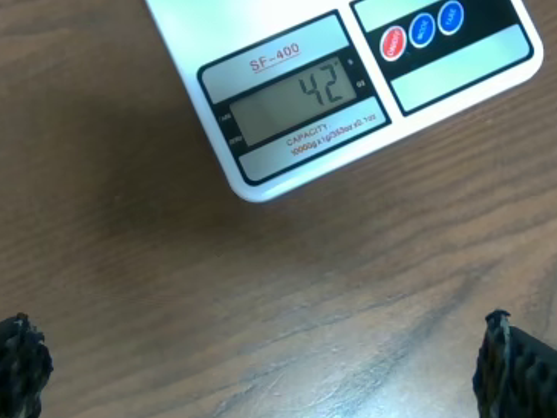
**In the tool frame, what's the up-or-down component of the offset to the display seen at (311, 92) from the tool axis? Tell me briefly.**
1.1 cm up relative to the gripper axis.

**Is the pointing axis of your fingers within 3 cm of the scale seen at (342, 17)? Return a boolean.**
False

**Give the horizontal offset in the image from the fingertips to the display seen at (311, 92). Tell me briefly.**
2.0 cm to the right.

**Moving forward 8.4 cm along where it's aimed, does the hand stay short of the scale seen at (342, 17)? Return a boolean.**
True

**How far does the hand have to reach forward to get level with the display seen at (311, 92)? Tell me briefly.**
13.6 cm along the approach axis.

